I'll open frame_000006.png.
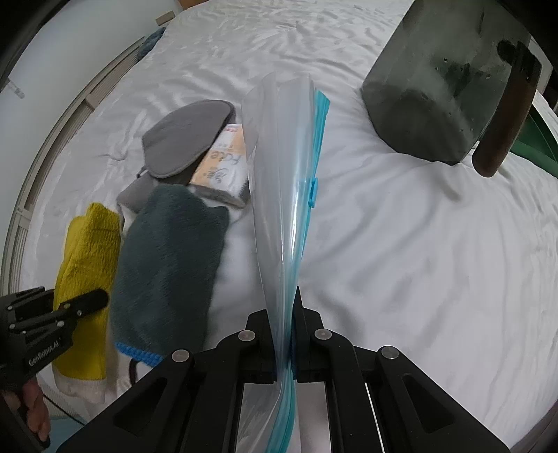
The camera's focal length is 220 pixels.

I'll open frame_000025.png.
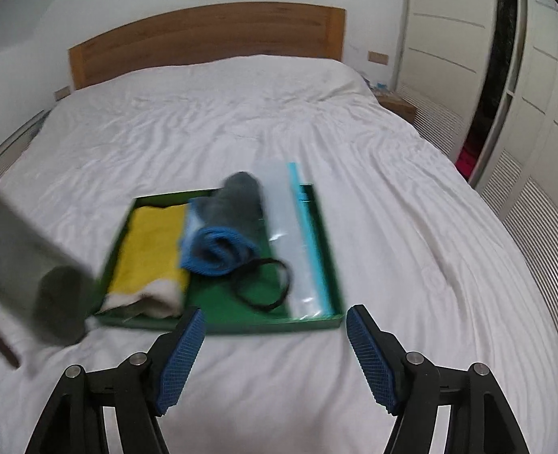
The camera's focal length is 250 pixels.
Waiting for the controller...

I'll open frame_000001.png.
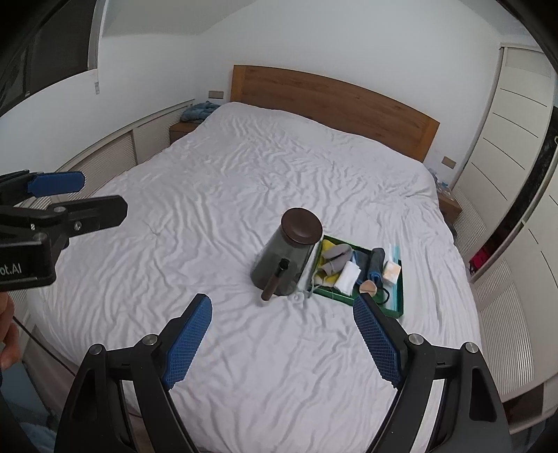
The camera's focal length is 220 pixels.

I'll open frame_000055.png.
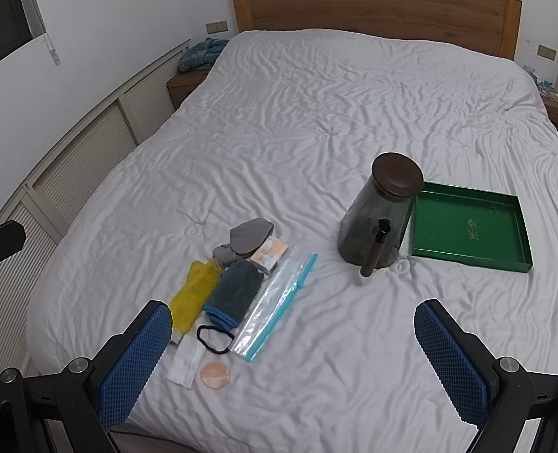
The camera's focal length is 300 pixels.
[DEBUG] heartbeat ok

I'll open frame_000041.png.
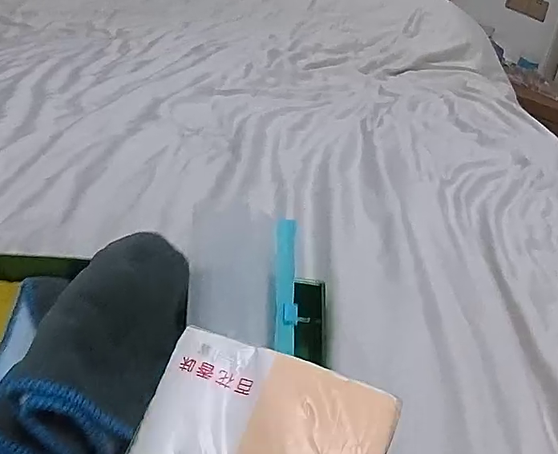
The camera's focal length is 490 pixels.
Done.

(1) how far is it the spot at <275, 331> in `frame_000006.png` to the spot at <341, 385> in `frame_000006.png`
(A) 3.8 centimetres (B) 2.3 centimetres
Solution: (A)
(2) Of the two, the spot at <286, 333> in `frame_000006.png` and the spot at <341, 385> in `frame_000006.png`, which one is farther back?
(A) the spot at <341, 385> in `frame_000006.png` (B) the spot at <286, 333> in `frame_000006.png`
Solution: (B)
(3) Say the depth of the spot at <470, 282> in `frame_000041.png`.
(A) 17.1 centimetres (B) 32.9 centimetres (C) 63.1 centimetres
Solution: (B)
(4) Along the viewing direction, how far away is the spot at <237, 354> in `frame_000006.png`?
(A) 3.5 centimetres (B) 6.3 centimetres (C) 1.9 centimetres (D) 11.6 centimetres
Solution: (B)
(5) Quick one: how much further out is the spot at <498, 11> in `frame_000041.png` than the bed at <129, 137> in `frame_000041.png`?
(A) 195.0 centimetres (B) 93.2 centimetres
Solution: (B)
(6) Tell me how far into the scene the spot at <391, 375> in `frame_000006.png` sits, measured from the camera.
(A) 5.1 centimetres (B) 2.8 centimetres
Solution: (A)
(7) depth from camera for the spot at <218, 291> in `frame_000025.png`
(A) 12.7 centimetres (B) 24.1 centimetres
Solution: (B)
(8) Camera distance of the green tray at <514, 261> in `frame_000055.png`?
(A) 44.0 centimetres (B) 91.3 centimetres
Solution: (A)
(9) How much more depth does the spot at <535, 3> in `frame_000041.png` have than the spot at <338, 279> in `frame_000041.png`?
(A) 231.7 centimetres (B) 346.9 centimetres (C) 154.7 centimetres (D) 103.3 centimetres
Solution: (D)
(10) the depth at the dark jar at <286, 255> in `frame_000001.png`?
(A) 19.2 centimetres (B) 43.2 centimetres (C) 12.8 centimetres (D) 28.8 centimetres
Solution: (B)
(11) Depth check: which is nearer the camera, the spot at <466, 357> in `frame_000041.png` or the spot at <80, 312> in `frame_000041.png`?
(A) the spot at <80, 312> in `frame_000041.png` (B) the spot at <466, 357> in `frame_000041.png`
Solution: (A)
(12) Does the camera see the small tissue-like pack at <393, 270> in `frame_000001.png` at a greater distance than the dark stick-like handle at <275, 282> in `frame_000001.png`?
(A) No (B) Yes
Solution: (B)
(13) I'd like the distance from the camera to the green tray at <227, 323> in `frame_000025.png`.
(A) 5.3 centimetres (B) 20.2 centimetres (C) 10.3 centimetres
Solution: (B)
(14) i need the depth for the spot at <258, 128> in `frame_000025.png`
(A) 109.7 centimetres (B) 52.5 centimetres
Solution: (B)
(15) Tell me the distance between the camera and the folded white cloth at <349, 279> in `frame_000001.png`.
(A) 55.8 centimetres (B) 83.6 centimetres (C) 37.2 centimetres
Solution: (A)
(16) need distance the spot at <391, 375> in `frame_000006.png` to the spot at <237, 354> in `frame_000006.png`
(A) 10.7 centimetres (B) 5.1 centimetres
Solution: (B)
